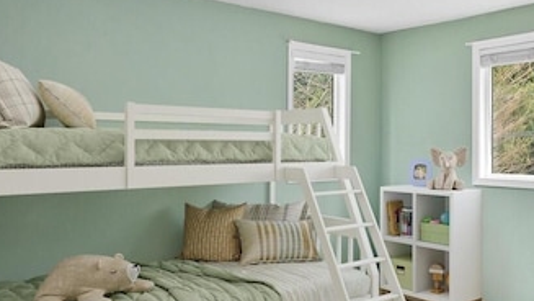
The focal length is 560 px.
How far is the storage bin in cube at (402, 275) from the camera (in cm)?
468.8
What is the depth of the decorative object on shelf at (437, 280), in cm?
457.4
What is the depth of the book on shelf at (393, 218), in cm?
491.4
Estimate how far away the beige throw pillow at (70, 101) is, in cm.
281.6
